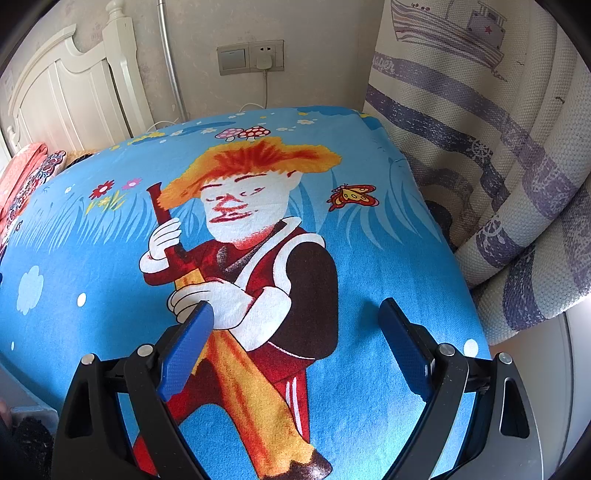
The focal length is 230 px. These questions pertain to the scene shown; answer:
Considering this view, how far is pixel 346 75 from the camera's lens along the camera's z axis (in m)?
0.438

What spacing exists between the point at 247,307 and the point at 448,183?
30.0 cm

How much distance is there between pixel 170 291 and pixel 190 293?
0.015 meters

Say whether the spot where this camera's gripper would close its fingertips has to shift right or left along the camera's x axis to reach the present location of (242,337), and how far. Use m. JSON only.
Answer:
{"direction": "left", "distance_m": 0.030}

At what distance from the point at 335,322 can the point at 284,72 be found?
0.578m

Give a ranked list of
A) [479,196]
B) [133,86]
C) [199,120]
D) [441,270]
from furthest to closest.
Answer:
[133,86] > [199,120] > [479,196] > [441,270]

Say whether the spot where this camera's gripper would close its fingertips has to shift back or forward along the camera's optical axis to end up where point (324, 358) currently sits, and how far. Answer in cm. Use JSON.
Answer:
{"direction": "back", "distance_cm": 2.6}

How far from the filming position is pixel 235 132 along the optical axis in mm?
246

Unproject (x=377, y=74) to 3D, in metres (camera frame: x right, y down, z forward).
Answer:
(0.119, -0.252, 0.253)

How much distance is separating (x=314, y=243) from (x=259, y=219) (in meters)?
0.044

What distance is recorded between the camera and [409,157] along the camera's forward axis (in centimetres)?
25.1

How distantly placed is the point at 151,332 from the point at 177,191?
0.127 m

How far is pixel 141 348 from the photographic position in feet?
0.214

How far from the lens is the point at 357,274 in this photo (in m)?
0.132

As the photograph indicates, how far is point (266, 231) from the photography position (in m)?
0.153

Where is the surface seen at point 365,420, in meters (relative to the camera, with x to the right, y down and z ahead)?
(0.033, 0.085, 0.083)

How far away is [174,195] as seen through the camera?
180 millimetres

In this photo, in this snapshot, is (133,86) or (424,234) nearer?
(424,234)

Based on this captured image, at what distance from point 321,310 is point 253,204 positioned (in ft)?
0.308

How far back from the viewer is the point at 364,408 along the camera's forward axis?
86mm

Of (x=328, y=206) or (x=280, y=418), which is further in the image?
(x=328, y=206)

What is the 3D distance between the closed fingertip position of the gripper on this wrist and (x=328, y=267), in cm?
2.9

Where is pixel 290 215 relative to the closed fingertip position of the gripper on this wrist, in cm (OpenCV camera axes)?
(-0.6, -5.7, 3.2)

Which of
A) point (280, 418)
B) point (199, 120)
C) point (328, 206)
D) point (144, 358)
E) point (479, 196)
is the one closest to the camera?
point (144, 358)

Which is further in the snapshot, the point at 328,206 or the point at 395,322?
the point at 328,206

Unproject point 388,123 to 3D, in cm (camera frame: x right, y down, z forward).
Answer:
(12.1, -16.0, 25.5)

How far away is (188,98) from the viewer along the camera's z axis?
505 mm
